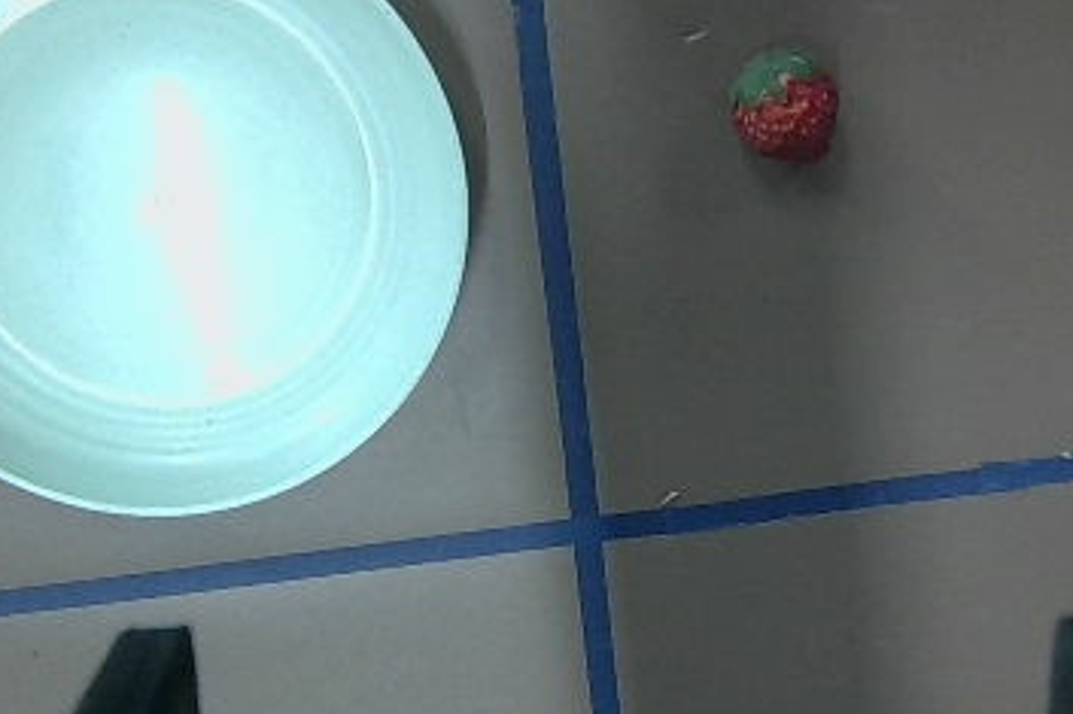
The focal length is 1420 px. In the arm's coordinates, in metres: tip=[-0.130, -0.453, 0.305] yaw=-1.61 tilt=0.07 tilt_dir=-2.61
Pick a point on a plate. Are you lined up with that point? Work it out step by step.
Plate: at (141, 186)
Going straight down, the gripper lands at: (537, 173)
Gap right in the picture ≈ -0.124 m
Gap up in the picture ≈ 0.000 m
Picture right, in the arm's axes = (cos(yaw), sin(yaw)) = (cos(-1.61), sin(-1.61)) = (-0.039, -0.999)
Picture up, in the arm's axes = (-sin(yaw), cos(yaw)) = (0.999, -0.039)
Move = gap right × picture right + gap up × picture up = -0.124 × (-0.039, -0.999) + 0.000 × (0.999, -0.039) = (0.005, 0.124) m
Goal = tip + move = (-0.130, -0.453) + (0.005, 0.124) = (-0.125, -0.329) m
Length of the move = √(0.005² + 0.124²) = 0.124 m
Lined up (within 0.02 m)? 0.124 ≥ 0.02, so no
